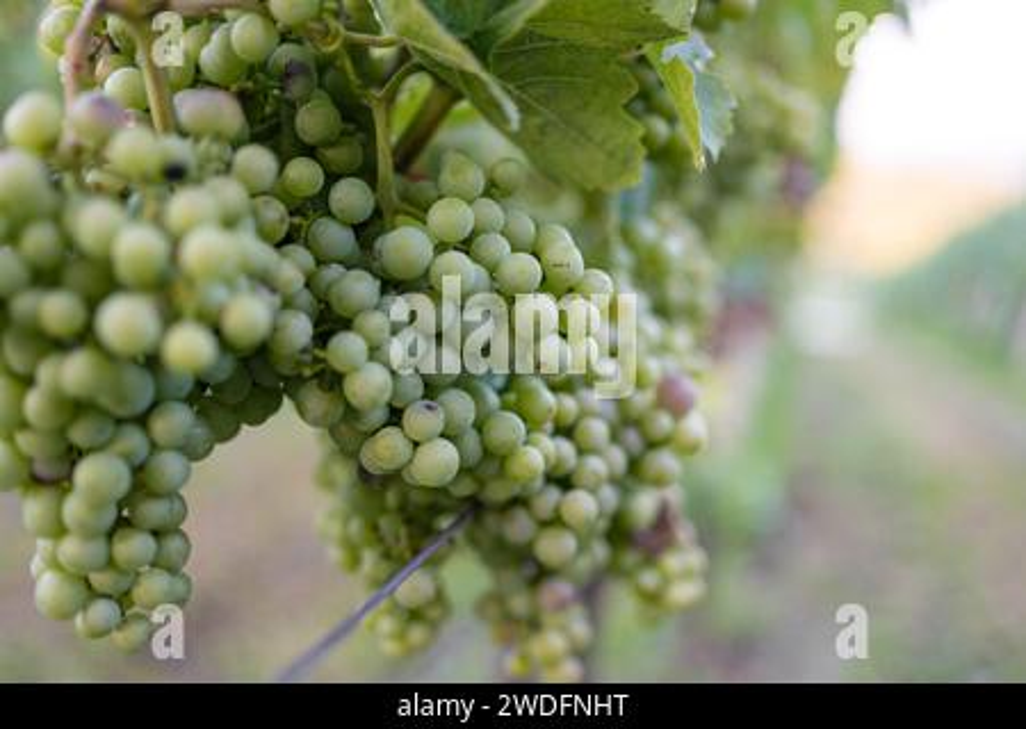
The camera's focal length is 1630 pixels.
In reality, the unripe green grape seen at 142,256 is 1.2 centimetres wide.
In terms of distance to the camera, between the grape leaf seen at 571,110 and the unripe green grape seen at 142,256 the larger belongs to the grape leaf.
